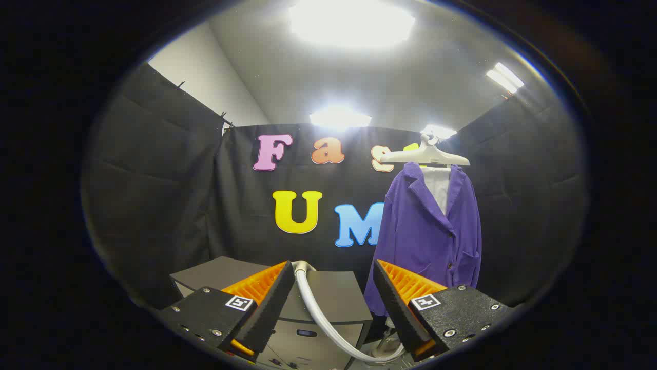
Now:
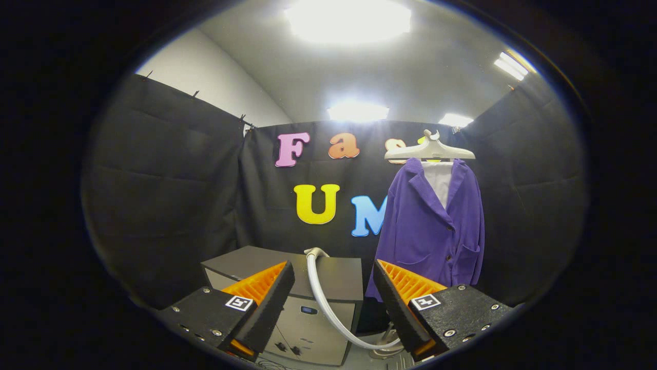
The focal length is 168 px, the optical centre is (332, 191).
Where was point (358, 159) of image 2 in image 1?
[342, 165]
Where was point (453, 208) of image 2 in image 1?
[453, 215]
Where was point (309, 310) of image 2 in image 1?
[307, 333]
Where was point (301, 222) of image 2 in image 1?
[280, 231]
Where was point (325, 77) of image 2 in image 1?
[311, 81]
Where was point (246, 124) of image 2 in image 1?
[225, 122]
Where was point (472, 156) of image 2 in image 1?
[467, 163]
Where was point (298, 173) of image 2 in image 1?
[278, 178]
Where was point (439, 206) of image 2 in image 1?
[440, 212]
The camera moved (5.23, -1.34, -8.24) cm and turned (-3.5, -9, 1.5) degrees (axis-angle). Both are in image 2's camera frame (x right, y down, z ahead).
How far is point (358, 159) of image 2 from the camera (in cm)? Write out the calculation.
Match in image 1: (342, 165)
Lens distortion: small
Corrected for the turn = (342, 165) rotated by (3.5, 9, -1.5) degrees = (368, 153)
Disparity in x = 368 - 358 = 10 px
Pixels from centre = 368 - 332 = 36 px
Depth = (focal length * move right - pixels from centre * move ahead) / disparity = (168 * 5.23 - 36 * (-8.24)) / 10 = (878.64 - (-296.64)) / 10 = 1175.28 / 10 = 117.5 cm
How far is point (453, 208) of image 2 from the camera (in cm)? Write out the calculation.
Match in image 1: (453, 215)
Lens distortion: too large to triangulate
Estimated depth ≈ 47.1 cm
